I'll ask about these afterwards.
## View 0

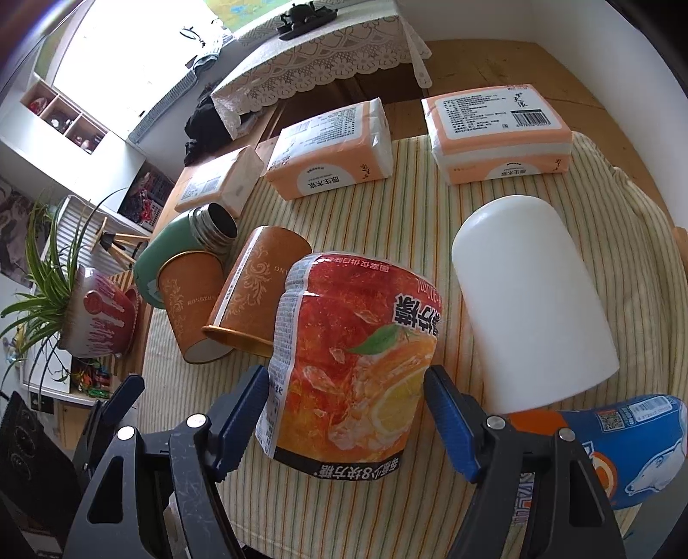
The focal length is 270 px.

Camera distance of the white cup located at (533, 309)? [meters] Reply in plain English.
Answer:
The camera is 0.088m from the white cup located at (533, 309).
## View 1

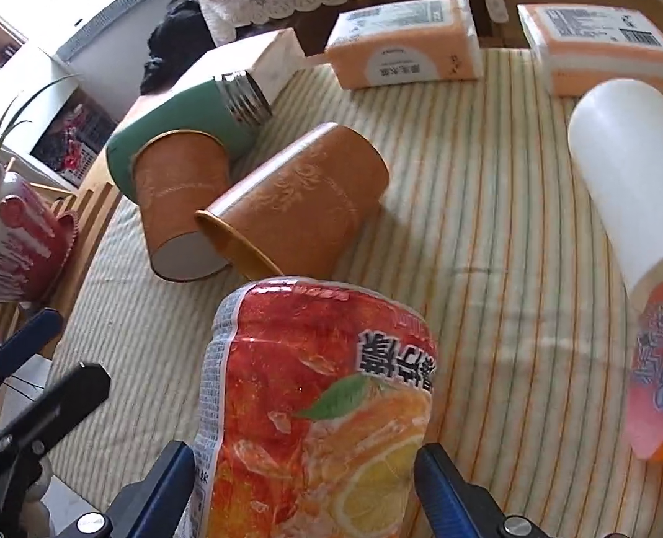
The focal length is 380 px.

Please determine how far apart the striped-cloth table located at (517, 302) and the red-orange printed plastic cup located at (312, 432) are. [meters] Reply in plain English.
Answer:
Roughly 0.123m in a straight line.
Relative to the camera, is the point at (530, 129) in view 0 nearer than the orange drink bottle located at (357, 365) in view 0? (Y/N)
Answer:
N
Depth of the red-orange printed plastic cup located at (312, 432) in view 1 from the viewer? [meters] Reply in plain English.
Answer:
It's about 0.093m away.
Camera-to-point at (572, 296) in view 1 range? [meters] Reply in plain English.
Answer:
It's about 0.159m away.
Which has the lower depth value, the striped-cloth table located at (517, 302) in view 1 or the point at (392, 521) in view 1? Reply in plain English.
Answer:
Going with the point at (392, 521) in view 1.
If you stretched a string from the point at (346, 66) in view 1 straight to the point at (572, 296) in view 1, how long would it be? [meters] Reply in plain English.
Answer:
About 0.223m.
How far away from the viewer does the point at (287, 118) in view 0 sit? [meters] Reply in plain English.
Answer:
About 1.025m.
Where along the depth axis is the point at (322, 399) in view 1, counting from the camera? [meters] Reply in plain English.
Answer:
About 0.096m from the camera.
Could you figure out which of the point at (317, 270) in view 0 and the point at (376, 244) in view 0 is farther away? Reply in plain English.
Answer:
The point at (376, 244) in view 0 sits farther back.
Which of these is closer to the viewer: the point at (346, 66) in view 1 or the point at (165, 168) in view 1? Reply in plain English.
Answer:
The point at (165, 168) in view 1 is the nearer one.
